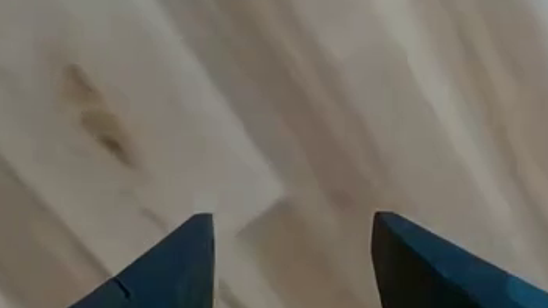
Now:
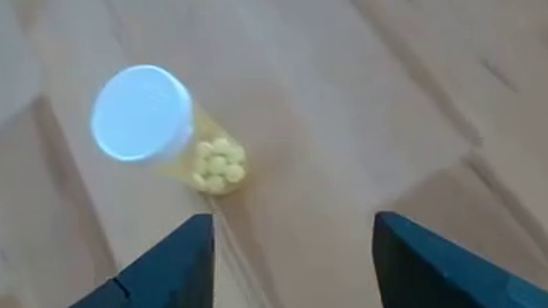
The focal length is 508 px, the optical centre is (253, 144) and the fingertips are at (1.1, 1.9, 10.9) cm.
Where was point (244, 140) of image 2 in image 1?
out of view
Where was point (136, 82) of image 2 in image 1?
out of view
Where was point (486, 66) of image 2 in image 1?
out of view
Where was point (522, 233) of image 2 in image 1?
[23, 198]
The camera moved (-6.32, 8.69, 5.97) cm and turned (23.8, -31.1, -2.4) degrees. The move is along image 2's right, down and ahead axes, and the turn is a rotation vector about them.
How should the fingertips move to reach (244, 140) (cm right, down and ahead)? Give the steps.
Same point in image 1: out of view, so can't triangulate
Estimated depth ≈ 18.6 cm
Right of the camera = (x - centre x) · depth / focal length = (244 - 253) · 18.6 / 508 = -0.3 cm
Down from the camera = (y - centre y) · depth / focal length = (140 - 144) · 18.6 / 508 = -0.1 cm
Offset = (right, down, depth) - fingertips = (-0.3, -0.1, 18.6) - (1.1, 1.9, 10.9) = (-1.4, -2.0, 7.7) cm
Would the fingertips close on that exact spot? no
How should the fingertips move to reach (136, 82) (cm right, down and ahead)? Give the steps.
Same point in image 1: out of view, so can't triangulate
Estimated depth ≈ 13.2 cm
Right of the camera = (x - centre x) · depth / focal length = (136 - 253) · 13.2 / 508 = -3.0 cm
Down from the camera = (y - centre y) · depth / focal length = (82 - 144) · 13.2 / 508 = -1.6 cm
Offset = (right, down, depth) - fingertips = (-3.0, -1.6, 13.2) - (1.1, 1.9, 10.9) = (-4.1, -3.5, 2.3) cm
Would the fingertips close on that exact spot? no
